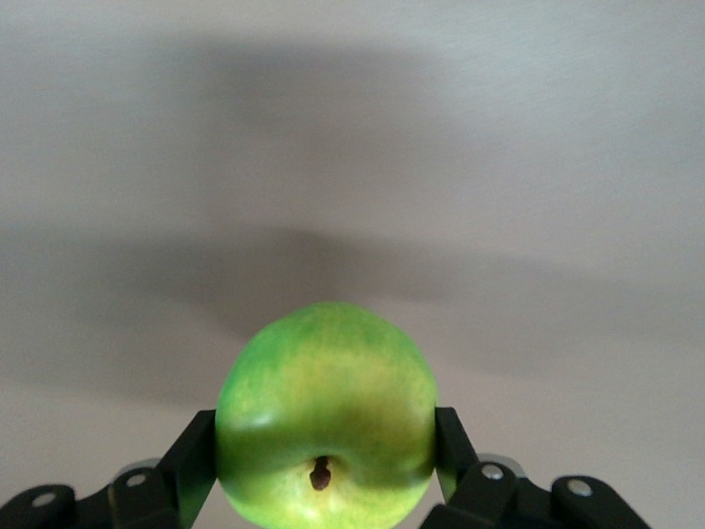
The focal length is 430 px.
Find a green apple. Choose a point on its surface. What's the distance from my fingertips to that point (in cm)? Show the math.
Where the fingertips would meet: pixel (327, 421), depth: about 16.4 cm
Green apple: pixel (326, 410), depth: about 12.6 cm
Ahead = object depth - fingertip depth = 12.6 - 16.4 = -3.8 cm
Right of the fingertips: about 0.2 cm
Down from the fingertips: about -1.7 cm
Distance = sqrt(ahead^2 + right^2 + down^2) = sqrt((-3.8)^2 + 0.2^2 + (-1.7)^2) = 4.2 cm
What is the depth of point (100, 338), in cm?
29.7
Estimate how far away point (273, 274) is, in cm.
26.4
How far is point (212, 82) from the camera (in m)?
0.22
